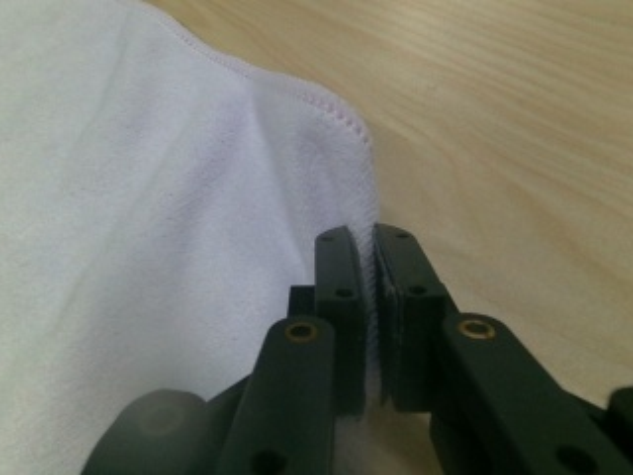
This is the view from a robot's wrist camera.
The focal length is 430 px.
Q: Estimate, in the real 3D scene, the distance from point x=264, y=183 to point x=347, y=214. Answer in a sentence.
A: The real-world distance between point x=264, y=183 and point x=347, y=214 is approximately 4.4 cm.
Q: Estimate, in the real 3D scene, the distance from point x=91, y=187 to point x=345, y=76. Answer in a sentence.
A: The real-world distance between point x=91, y=187 and point x=345, y=76 is approximately 10.9 cm.
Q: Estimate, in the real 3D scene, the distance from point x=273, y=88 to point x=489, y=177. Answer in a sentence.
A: The real-world distance between point x=273, y=88 and point x=489, y=177 is approximately 8.9 cm.
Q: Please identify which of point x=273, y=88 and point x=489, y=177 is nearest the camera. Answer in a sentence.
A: Of point x=273, y=88 and point x=489, y=177, the one in front from the camera's view is point x=489, y=177.
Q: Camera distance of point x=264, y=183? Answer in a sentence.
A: The photo places point x=264, y=183 at a depth of 15.5 cm.
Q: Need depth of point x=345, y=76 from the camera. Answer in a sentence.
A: The distance from the camera to point x=345, y=76 comes out to 16.2 cm.
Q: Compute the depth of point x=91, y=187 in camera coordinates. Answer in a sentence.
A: From where the picture was taken, point x=91, y=187 is about 17.3 cm away.
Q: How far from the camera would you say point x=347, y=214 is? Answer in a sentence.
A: From where the picture was taken, point x=347, y=214 is about 12.4 cm away.
